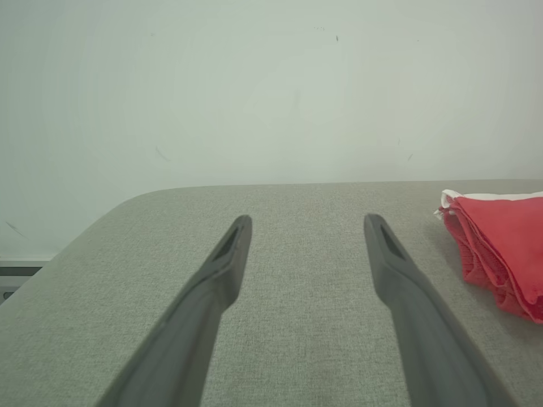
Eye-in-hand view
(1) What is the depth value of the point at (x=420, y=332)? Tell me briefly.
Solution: It's roughly 6.2 centimetres from the lens.
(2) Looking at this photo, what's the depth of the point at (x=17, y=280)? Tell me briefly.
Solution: 75.9 centimetres, roughly.
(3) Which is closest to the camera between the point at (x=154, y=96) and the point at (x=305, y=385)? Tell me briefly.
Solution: The point at (x=305, y=385) is nearer.
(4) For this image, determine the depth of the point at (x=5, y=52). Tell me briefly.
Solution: Looks like 61.6 centimetres.
